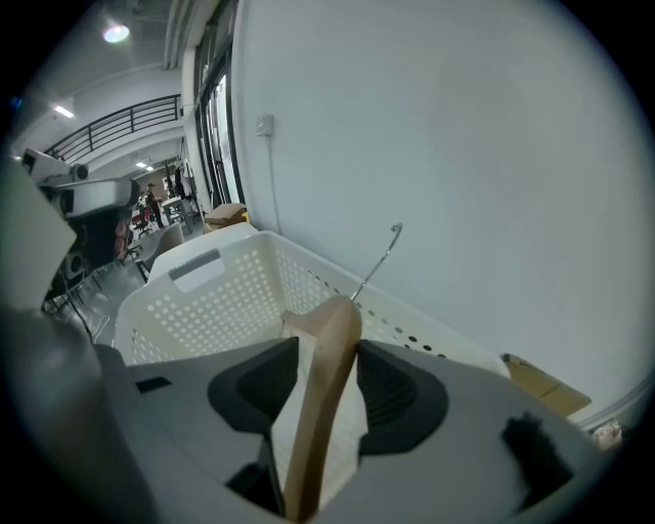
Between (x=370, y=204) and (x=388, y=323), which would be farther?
(x=370, y=204)

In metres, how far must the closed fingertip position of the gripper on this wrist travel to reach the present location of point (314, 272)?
0.110

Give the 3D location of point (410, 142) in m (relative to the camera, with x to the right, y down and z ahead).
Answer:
(0.173, -0.251, 0.255)

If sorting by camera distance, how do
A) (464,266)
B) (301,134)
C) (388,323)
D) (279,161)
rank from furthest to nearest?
(279,161) > (301,134) > (464,266) > (388,323)

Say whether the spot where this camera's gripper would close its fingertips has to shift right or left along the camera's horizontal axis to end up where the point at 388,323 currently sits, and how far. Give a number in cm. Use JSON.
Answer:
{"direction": "right", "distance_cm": 7.2}

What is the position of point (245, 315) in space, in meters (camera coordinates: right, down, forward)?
(-0.163, 0.105, 0.272)

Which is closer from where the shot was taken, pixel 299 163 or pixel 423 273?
pixel 423 273

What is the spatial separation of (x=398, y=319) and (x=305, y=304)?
168 mm

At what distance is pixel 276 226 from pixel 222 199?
2149 mm

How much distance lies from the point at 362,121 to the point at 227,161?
219.7cm

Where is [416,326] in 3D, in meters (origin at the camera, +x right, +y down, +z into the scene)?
(0.086, 0.064, 0.134)

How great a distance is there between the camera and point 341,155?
0.377m

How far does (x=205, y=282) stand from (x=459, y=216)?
485 mm

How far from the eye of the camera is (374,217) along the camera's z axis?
1.323ft

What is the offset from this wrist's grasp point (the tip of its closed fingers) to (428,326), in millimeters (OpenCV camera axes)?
(101, 8, 18)

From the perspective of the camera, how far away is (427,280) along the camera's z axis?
1.213ft

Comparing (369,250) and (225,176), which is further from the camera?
(225,176)

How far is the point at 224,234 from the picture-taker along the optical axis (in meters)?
0.757

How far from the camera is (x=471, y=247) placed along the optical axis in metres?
0.263

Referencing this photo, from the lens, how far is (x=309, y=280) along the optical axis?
22.3 cm

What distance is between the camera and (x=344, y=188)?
0.423m

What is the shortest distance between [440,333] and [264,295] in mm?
288

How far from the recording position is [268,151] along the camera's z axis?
0.577 meters

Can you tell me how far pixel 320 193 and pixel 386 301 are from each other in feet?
1.461

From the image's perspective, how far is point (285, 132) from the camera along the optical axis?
46.7cm

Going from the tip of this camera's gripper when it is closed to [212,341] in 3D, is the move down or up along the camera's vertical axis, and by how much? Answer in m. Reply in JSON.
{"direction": "down", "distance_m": 0.097}

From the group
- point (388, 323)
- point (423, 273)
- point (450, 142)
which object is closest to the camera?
point (388, 323)
